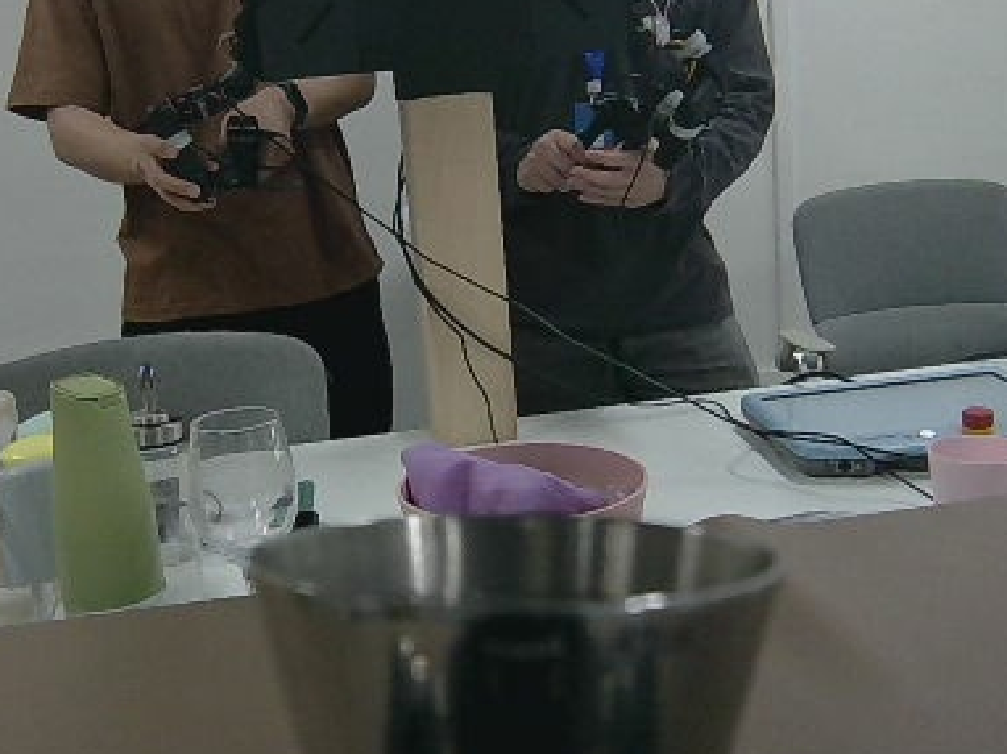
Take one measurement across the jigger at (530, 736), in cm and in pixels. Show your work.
Actual size ≈ 7.9 cm
Edge pixels: (299, 736), (728, 736)
Apparent size = 728 - 299 = 429 px
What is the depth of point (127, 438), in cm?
81.5
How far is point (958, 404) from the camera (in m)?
1.268
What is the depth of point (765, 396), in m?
1.370
